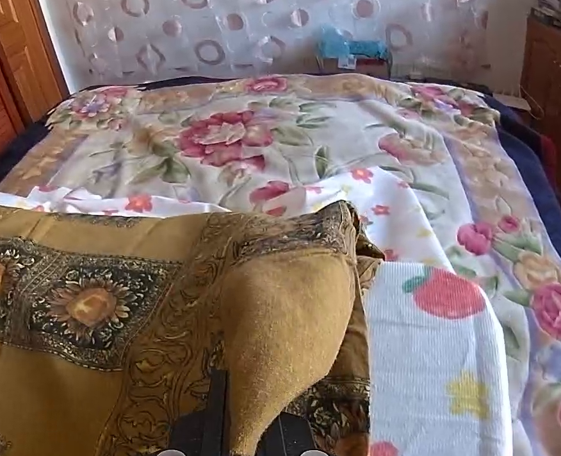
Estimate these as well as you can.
How far away from the viewer does the point near (429, 361) sit, in cm? 18.8 centimeters or so.
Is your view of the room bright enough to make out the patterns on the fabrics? Yes, the lighting is bright enough to see the patterns clearly.
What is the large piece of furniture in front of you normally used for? Sleeping or resting
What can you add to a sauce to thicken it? Cornstarch or flour
Need depth of the spot at (200, 61) from the camera. Answer in cm. It's roughly 184.7 centimeters from the lens.
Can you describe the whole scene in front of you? You are looking across a bed covered with a large flower-patterned spread. A white cloth with colourful prints and a mustard-gold patterned cloth lie on top, with part of the gold cloth raised up near your gripper. Behind the bed is a pale curtain or wall covering with circle designs, and there is wooden furniture at both sides.
How far does the spot at (150, 99) lie from the point of view of this shot, in cm? Maybe 118.8 centimeters.
Estimate the camera's range to the floral blanket near (243, 136). Answer in cm. 93.1 centimeters.
